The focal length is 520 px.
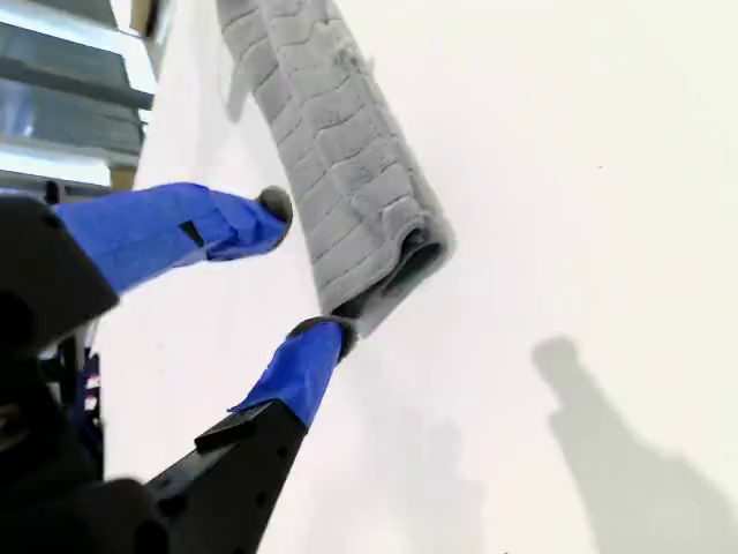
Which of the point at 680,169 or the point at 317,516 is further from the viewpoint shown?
the point at 317,516

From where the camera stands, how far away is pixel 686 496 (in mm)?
171

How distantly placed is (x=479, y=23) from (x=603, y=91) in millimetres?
82

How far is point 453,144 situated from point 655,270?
11.9cm

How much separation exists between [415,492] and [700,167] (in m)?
0.202

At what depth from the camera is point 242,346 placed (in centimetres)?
43.6

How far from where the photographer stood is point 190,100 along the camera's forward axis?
621mm

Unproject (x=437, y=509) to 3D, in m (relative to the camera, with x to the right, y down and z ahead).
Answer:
(0.032, 0.118, 0.264)

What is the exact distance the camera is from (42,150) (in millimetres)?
2595

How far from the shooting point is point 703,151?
6.74 inches

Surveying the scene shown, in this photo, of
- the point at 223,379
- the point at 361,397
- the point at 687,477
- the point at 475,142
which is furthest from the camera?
the point at 223,379

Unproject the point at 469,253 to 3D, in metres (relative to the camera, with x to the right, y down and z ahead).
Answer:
(0.047, -0.011, 0.252)

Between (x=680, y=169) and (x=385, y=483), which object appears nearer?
(x=680, y=169)

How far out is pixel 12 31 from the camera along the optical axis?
287.2 cm

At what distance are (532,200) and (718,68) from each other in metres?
0.079

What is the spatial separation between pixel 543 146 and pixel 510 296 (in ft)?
0.216

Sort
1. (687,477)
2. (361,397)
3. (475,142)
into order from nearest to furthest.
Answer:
(687,477) → (475,142) → (361,397)

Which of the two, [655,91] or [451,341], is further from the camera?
[451,341]

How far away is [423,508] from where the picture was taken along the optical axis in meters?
0.273

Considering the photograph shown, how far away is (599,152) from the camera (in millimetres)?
201

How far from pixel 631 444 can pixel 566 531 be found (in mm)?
47

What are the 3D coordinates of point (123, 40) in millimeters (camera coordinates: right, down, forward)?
(-1488, -1404, 3123)

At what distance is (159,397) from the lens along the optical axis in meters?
0.623
